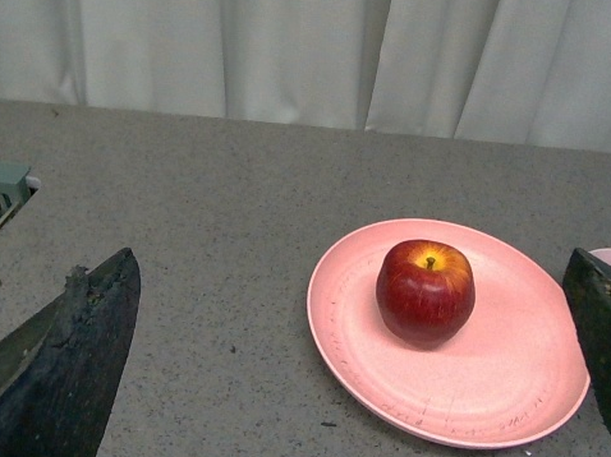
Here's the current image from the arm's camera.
Determine the physical width of the apple.

Approximately 74 millimetres

Find the depth of the apple.

Approximately 375 millimetres

